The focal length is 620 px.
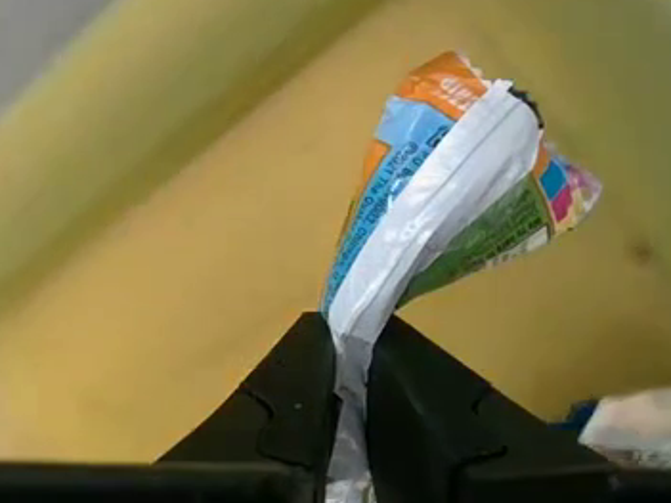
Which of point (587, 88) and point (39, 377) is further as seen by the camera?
point (39, 377)

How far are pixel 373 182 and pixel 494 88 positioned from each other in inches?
0.89

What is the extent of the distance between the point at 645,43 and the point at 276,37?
0.081 metres

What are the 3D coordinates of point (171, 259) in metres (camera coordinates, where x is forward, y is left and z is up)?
(0.163, 0.045, -0.002)

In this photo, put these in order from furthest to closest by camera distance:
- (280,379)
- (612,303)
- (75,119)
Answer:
1. (612,303)
2. (75,119)
3. (280,379)

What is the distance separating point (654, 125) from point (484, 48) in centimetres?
4.1

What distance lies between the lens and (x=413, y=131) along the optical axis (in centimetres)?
9.5

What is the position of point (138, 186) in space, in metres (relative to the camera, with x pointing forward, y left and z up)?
(0.157, 0.052, 0.017)

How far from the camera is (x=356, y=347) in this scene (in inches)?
3.59

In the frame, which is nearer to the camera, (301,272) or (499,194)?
(499,194)

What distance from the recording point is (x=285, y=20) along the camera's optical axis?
13.4 centimetres

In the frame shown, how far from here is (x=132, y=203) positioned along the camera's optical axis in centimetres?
16.0

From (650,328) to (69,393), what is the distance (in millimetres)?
151

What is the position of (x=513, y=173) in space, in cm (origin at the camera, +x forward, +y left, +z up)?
(9.3, -2.5, 1.1)

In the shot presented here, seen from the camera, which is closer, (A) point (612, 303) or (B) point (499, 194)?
(B) point (499, 194)

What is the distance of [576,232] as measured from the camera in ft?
0.499

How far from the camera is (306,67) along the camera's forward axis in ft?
0.499

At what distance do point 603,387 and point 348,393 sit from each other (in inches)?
3.44

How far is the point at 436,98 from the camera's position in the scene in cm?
9.6

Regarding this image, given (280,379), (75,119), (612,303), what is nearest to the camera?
(280,379)

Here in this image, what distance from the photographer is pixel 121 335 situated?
6.58 inches

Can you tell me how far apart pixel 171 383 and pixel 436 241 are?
103 mm

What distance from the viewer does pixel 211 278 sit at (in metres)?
0.162
